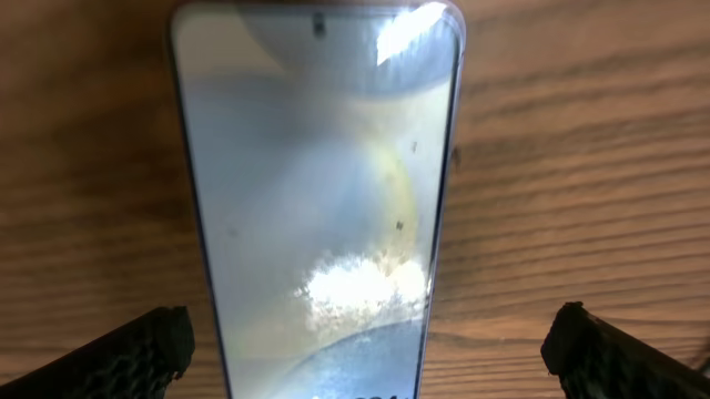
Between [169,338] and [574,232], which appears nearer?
[169,338]

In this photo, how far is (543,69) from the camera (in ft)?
0.355

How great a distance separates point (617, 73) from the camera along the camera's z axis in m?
0.111

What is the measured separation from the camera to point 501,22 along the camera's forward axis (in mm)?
102

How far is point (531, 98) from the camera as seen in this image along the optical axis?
111mm

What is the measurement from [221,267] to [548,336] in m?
0.099

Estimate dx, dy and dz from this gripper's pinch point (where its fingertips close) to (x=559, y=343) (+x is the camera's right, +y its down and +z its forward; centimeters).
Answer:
(5.2, 0.2, -0.5)

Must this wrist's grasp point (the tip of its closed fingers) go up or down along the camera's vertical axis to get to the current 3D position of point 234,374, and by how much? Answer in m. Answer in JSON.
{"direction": "down", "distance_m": 0.032}

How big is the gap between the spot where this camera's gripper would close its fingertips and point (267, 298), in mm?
39

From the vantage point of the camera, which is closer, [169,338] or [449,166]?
[169,338]

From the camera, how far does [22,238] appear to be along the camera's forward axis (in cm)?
11.1

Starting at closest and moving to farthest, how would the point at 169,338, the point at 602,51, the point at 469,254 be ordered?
the point at 169,338 < the point at 602,51 < the point at 469,254

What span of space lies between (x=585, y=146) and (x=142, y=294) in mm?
158

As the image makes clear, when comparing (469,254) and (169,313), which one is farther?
(469,254)

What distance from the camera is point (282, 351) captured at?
0.434ft

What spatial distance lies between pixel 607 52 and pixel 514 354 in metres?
0.121

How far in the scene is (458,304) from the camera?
0.140 meters

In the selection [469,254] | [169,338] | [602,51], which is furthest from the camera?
[469,254]

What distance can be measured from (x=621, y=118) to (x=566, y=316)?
0.072 meters

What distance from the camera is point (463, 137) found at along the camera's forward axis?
4.49 inches

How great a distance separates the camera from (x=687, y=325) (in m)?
0.160

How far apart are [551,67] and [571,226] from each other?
0.194 ft

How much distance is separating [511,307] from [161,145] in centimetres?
13.9

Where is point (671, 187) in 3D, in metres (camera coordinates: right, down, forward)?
(0.115, -0.005, 0.130)

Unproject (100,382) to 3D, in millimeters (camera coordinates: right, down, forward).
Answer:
(-47, 34, 66)

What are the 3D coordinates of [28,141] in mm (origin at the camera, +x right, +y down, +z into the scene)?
(-92, -17, 100)

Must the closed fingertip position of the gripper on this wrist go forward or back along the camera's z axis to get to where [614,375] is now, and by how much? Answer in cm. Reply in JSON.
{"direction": "back", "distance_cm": 2.5}
